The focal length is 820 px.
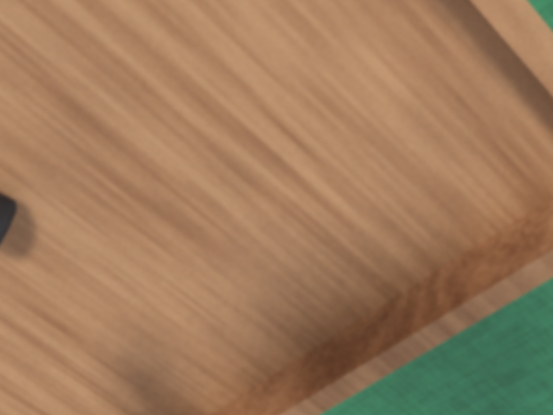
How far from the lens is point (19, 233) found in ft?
0.557

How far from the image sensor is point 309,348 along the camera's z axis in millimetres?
196

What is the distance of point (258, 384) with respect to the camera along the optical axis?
0.202 metres

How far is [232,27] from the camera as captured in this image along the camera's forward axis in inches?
5.76

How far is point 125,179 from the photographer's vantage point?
0.164 m

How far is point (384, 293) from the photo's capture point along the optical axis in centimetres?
18.7

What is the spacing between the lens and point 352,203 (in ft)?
0.563

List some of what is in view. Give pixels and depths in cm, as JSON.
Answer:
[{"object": "tray", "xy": [66, 62], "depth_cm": 14.8}]
